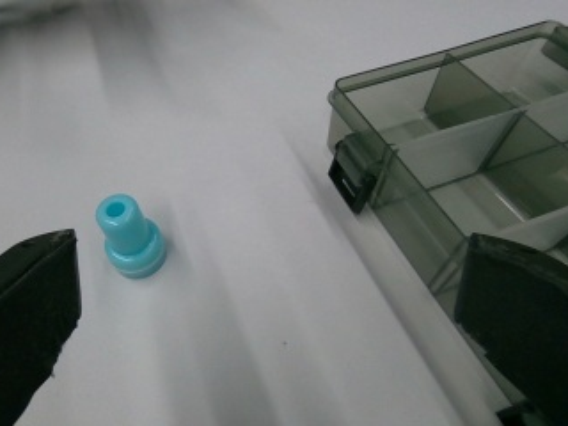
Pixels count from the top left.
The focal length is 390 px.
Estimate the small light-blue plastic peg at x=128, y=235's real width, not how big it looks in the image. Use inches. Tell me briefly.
Width-wise, the small light-blue plastic peg at x=128, y=235 comes in at 0.9 inches.
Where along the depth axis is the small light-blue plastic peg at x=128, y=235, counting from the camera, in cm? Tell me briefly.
The range from the camera to the small light-blue plastic peg at x=128, y=235 is 15.8 centimeters.
